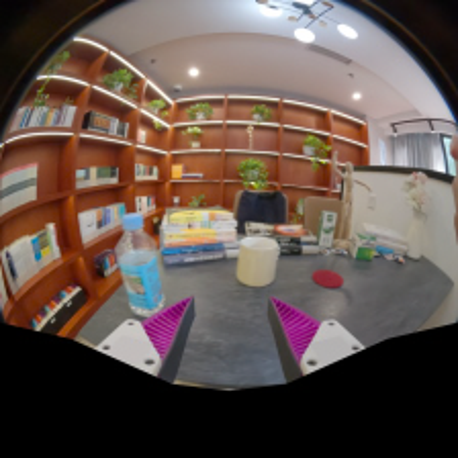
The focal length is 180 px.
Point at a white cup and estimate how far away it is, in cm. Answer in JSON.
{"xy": [256, 264], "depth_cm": 35.6}
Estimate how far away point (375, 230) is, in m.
0.551
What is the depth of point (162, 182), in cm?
255.2
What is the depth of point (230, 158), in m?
2.460
